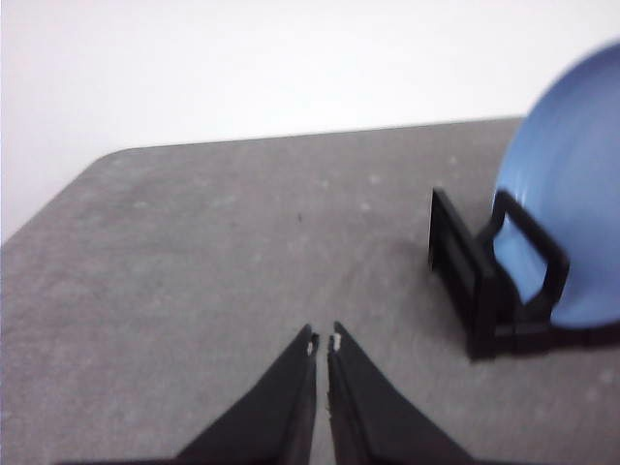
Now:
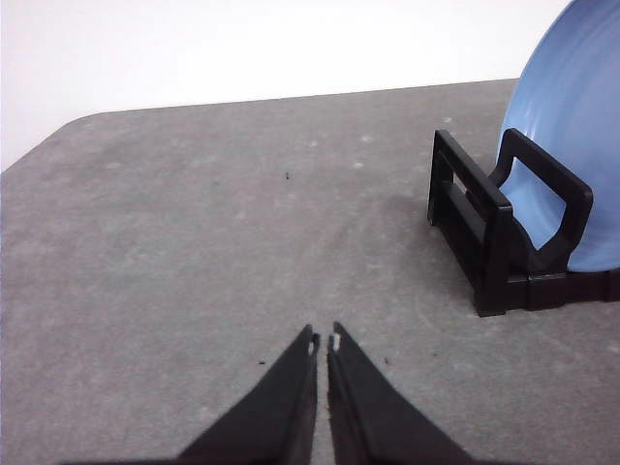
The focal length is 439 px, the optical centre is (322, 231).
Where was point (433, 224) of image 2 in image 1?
[432, 270]
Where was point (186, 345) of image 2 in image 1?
[207, 385]
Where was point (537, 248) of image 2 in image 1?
[523, 302]
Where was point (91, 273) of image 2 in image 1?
[123, 314]
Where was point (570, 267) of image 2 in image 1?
[552, 322]
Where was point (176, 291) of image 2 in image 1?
[199, 332]
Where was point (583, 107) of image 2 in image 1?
[569, 167]
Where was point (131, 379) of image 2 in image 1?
[160, 416]
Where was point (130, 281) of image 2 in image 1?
[158, 322]
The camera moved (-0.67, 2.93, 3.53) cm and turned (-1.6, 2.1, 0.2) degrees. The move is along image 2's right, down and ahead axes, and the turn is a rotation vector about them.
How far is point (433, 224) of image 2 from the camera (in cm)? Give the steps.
Same point in image 1: (432, 270)
Lens distortion: small
Without the rotation = (432, 270) rotated by (1.6, -2.1, -0.2) degrees = (415, 257)
Disparity in y = 257 - 224 = 33 px
Pixels from centre = 257 - 231 = 26 px
Depth = (focal length * move down - pixels from centre * move ahead) / disparity = (439 * 2.93 - 26 * 3.53) / 33 = (1286.27 - 91.78) / 33 = 1194.49 / 33 = 36.2 cm
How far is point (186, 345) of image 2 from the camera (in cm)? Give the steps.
Same point in image 1: (207, 385)
Lens distortion: small
Without the rotation = (207, 385) rotated by (1.6, -2.1, -0.2) degrees = (191, 373)
Disparity in y = 373 - 345 = 28 px
Pixels from centre = 373 - 231 = 142 px
Depth = (focal length * move down - pixels from centre * move ahead) / disparity = (439 * 2.93 - 142 * 3.53) / 28 = (1286.27 - 501.26) / 28 = 785.01 / 28 = 28.0 cm
